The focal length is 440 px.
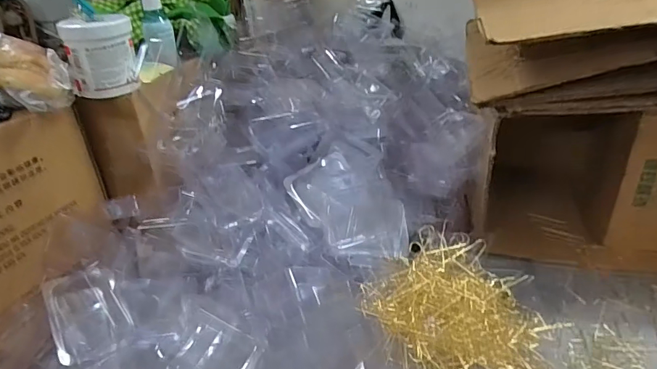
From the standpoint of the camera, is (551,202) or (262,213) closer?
(262,213)

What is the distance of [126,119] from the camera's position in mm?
503

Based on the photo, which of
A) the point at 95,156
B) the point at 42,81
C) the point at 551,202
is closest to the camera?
the point at 42,81

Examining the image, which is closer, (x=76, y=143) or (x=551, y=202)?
(x=76, y=143)

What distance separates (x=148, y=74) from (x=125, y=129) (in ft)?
0.259

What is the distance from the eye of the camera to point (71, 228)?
501 mm

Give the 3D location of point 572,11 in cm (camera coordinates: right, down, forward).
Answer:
(26.6, -19.0, 54.1)

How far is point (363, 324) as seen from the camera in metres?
0.471

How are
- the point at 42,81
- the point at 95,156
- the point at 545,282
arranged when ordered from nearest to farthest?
the point at 42,81 < the point at 95,156 < the point at 545,282

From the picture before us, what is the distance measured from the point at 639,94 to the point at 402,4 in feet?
1.908

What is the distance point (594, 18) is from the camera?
511mm

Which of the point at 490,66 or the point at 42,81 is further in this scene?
the point at 490,66

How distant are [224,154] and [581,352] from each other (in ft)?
1.521

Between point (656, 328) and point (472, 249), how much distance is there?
24.1cm

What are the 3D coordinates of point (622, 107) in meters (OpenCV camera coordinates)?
(0.309, -0.080, 0.519)

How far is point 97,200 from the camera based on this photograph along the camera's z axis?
1.752 ft

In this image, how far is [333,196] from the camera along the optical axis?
0.580 meters

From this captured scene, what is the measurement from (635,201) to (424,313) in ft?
1.242

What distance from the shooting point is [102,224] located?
1.772 ft

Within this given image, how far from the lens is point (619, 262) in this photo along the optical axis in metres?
0.646

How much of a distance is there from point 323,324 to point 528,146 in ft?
2.020

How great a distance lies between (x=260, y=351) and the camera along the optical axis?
1.499ft

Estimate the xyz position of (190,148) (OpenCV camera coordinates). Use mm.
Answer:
(-173, -44, 531)
